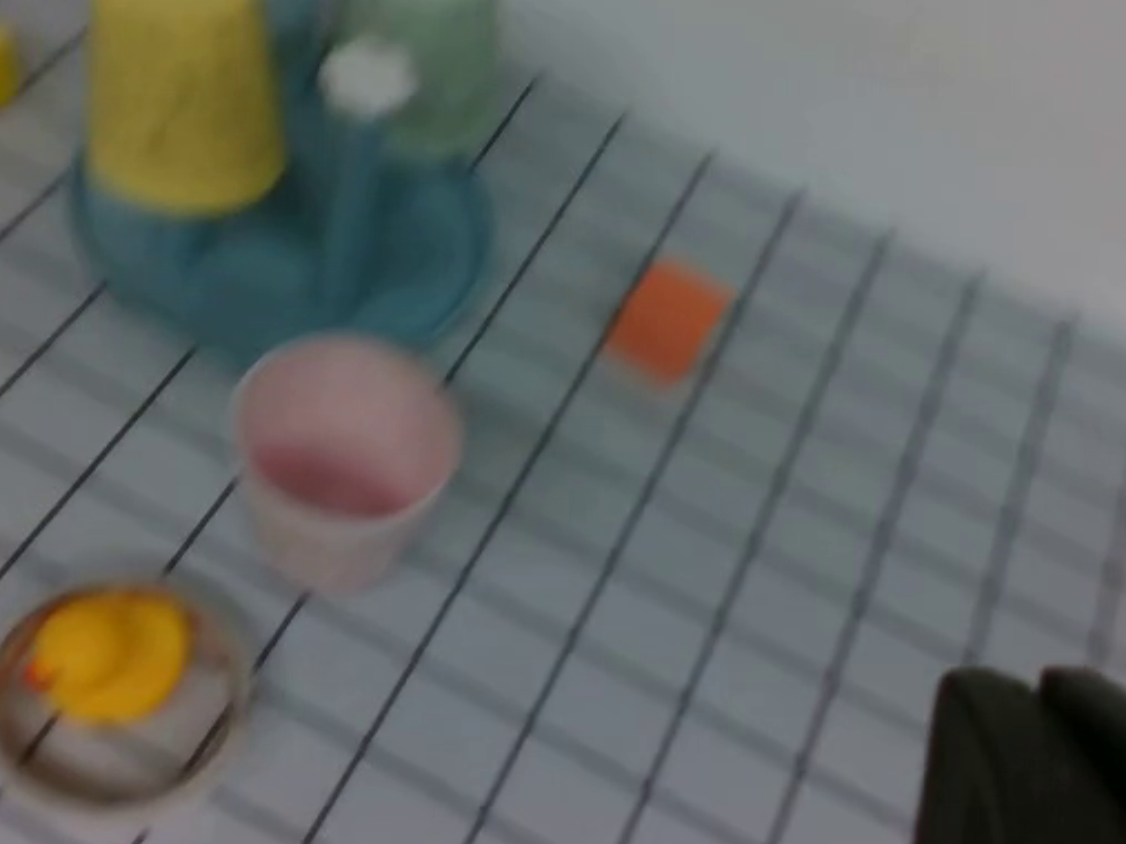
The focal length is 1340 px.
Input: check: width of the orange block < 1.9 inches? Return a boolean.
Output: True
